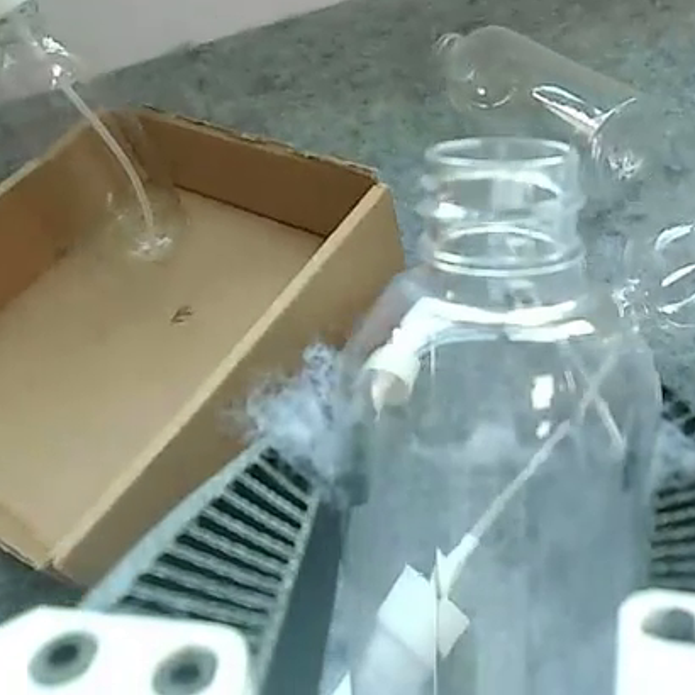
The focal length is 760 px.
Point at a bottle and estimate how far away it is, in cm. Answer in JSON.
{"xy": [129, 180], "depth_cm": 29.4}
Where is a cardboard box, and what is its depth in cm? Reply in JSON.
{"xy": [58, 387], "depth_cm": 28.0}
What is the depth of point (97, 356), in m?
0.29
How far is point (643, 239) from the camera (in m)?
0.28
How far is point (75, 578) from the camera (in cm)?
19.6
